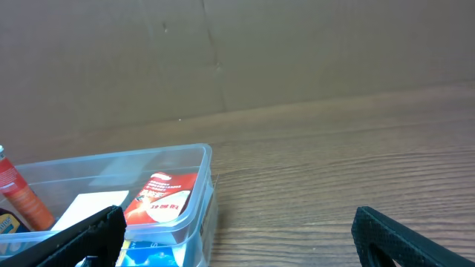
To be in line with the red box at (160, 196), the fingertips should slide 89 millimeters left.
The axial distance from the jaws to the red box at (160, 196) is 155 millimeters.
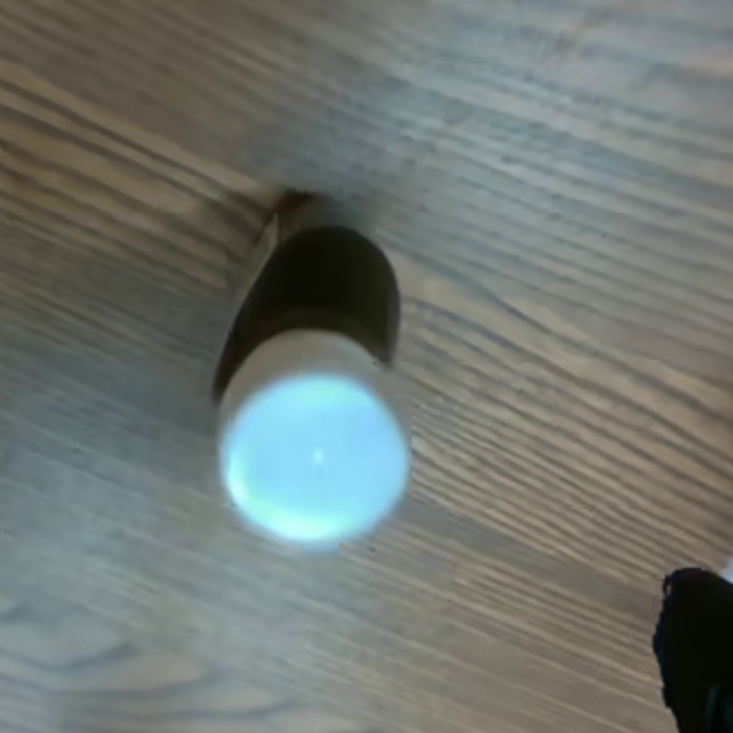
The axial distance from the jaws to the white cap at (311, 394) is 20 millimeters.
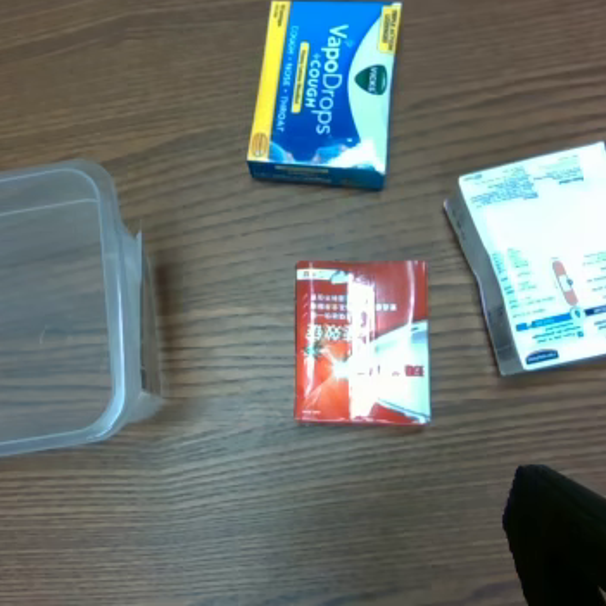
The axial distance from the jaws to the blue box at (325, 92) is 279 millimeters.
